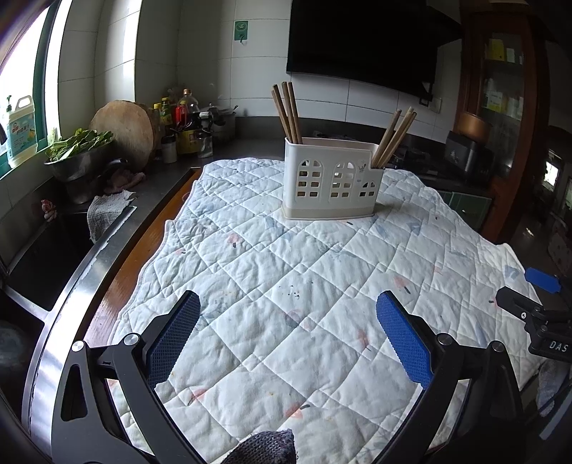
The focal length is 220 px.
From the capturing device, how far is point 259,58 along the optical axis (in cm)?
89.4

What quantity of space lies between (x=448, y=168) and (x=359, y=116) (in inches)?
23.57

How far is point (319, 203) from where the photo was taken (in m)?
0.398

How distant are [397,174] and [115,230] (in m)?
0.851

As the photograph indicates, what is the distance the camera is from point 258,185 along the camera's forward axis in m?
0.532

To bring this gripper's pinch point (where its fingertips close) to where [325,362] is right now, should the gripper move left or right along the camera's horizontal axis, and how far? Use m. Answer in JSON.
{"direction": "right", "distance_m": 0.038}

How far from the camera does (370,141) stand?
1174 mm

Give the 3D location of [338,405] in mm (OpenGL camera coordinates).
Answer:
(46, -162, -153)

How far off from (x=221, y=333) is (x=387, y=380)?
18.4 centimetres

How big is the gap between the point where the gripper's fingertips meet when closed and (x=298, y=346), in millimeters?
117

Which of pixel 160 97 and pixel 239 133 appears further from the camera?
pixel 239 133

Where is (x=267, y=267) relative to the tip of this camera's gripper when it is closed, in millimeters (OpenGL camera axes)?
(-29, -16, -174)

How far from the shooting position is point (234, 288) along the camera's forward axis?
270mm

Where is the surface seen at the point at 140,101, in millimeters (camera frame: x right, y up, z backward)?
(-610, 533, -636)

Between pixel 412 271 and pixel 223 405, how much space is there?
31.5 centimetres

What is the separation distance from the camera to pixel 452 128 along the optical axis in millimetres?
1113

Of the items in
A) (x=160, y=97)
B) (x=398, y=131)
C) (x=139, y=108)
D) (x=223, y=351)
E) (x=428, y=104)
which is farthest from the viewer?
(x=428, y=104)

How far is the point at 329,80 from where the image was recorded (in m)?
0.987

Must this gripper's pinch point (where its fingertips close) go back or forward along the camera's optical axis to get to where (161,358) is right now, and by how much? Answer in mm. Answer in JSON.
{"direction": "back", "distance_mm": 68}

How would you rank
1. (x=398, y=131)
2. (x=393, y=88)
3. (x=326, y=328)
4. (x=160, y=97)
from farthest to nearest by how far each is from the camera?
1. (x=393, y=88)
2. (x=160, y=97)
3. (x=398, y=131)
4. (x=326, y=328)

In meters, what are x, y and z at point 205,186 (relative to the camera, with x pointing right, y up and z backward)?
(-0.205, 0.109, -0.509)

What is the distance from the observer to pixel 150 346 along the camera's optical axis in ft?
0.201

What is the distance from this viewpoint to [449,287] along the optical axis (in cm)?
27.6

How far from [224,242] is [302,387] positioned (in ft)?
0.812

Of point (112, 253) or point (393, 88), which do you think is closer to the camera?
point (112, 253)

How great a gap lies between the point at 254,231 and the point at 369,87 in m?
1.160

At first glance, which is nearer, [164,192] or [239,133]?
[164,192]
